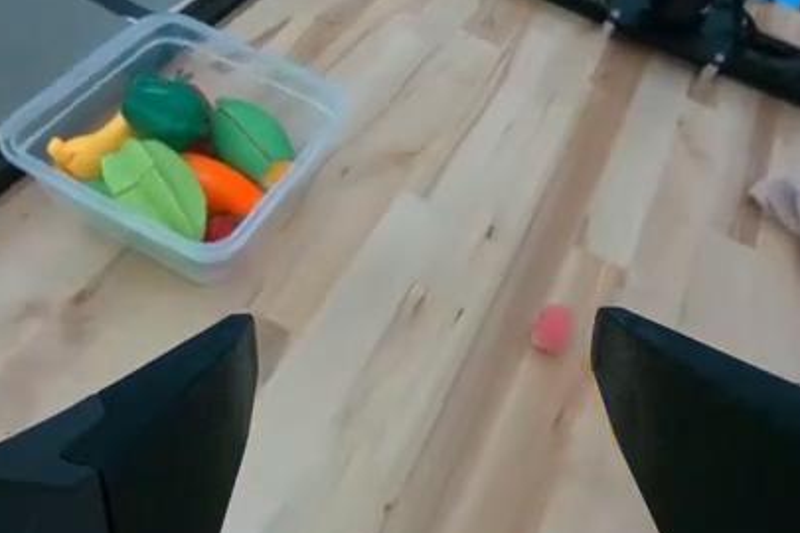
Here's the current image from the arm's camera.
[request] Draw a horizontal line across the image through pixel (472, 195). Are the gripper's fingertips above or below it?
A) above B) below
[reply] B
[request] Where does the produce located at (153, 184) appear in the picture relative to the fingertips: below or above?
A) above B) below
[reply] A
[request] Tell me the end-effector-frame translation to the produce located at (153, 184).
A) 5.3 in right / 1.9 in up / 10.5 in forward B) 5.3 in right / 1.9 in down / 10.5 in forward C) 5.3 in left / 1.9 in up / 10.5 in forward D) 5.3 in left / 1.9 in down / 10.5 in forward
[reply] D
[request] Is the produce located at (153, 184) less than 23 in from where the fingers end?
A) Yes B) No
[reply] A
